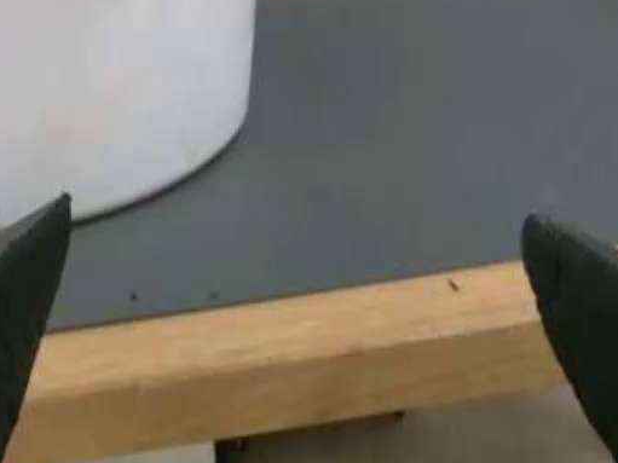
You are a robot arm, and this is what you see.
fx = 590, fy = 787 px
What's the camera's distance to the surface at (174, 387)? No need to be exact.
Roughly 19 centimetres.
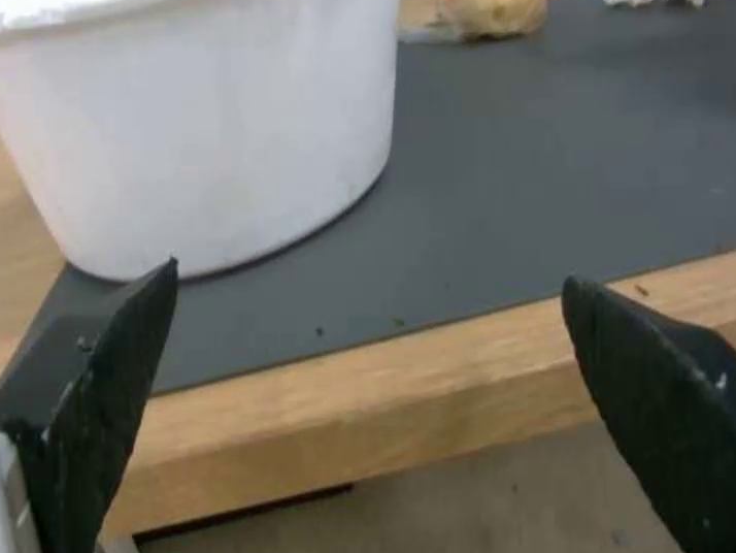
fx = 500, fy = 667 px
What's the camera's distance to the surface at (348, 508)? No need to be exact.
Roughly 109 centimetres.
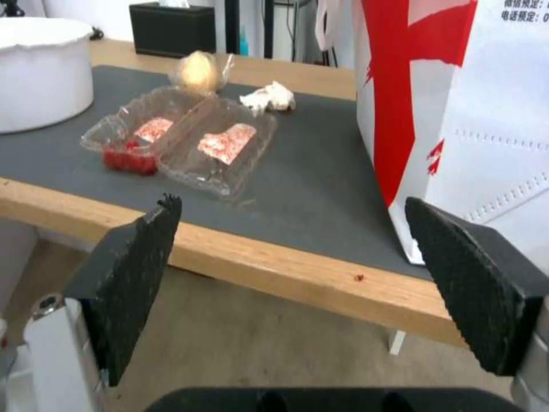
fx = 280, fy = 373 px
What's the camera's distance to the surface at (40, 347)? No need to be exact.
Roughly 6 centimetres.
